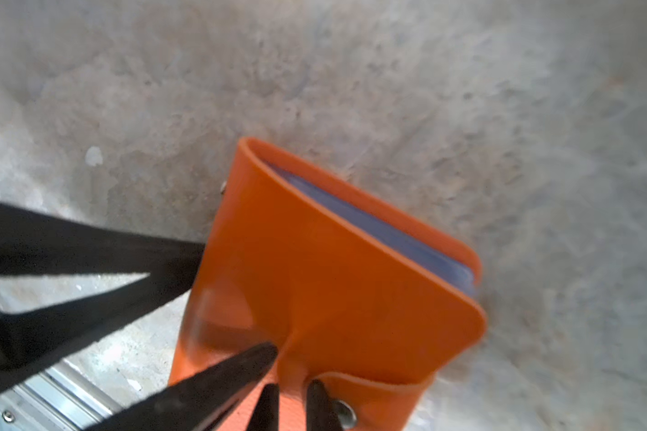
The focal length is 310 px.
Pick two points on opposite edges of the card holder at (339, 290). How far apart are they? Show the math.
True size ≈ 7.5 cm
Opposite edges: (192, 289), (439, 370)
Size in the image = √((439 - 192)² + (370 - 289)²) = 260 px
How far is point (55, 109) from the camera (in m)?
0.111
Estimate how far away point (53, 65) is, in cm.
10.5
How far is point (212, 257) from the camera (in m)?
0.092
